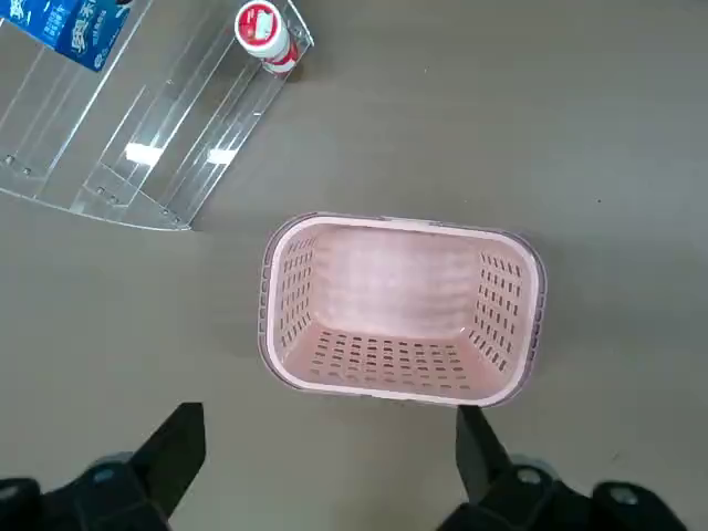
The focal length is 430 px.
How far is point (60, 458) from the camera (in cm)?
69.9
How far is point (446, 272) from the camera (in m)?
0.618
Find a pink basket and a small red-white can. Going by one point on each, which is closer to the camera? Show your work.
Pink basket: at (387, 309), depth ≈ 63.2 cm
Small red-white can: at (263, 35), depth ≈ 47.1 cm
Compare the depths: 47.1 < 63.2
Closer to the camera: small red-white can
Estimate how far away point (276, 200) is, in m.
0.619
